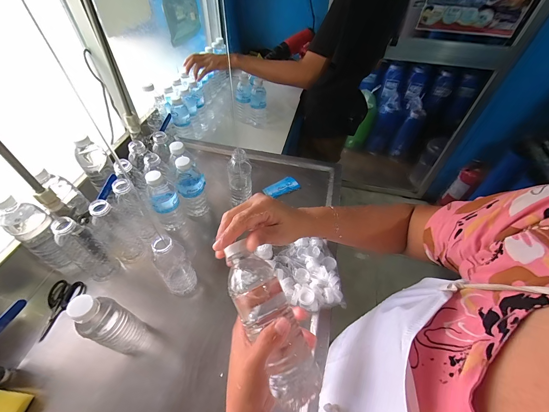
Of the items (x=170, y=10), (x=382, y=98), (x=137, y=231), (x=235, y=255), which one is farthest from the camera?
(x=382, y=98)

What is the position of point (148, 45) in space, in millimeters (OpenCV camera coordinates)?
(-388, -493, 781)

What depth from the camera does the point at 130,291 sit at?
61.6 cm

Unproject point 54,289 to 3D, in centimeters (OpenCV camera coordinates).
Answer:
(-44.7, 17.0, 51.5)

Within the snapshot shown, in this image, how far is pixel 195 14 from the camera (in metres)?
0.983

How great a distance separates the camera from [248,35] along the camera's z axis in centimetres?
140.9

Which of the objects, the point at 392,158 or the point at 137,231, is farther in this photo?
the point at 392,158

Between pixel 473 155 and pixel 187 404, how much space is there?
1.920 m

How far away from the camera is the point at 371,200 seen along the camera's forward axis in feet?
6.381

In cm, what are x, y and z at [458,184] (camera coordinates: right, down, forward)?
(115.1, -13.8, 158.6)

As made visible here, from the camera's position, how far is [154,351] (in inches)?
18.48

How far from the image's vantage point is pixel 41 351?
1.476 feet

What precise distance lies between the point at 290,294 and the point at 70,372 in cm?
41.7

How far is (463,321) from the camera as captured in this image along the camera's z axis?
0.221 metres

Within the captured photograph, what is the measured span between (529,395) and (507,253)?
0.113m

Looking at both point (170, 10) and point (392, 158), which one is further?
point (392, 158)

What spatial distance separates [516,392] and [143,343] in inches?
20.06

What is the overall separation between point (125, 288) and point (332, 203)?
1.856 ft

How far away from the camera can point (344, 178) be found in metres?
1.942

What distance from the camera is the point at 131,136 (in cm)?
62.1

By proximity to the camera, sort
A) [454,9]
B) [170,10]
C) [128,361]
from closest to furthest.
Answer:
1. [128,361]
2. [170,10]
3. [454,9]

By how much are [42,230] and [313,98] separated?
909mm

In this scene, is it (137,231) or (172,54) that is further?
(172,54)
